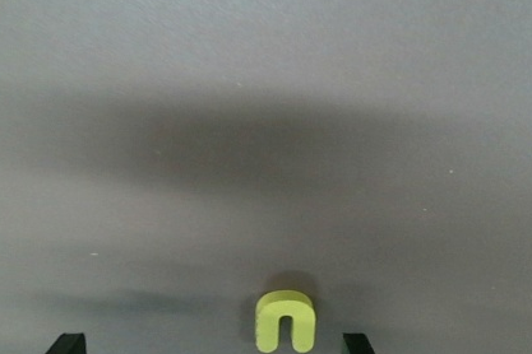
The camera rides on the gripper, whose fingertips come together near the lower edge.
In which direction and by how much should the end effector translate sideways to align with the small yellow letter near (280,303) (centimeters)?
2.4 cm right or so.
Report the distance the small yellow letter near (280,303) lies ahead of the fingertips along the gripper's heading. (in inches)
Looks like 1.2 in.
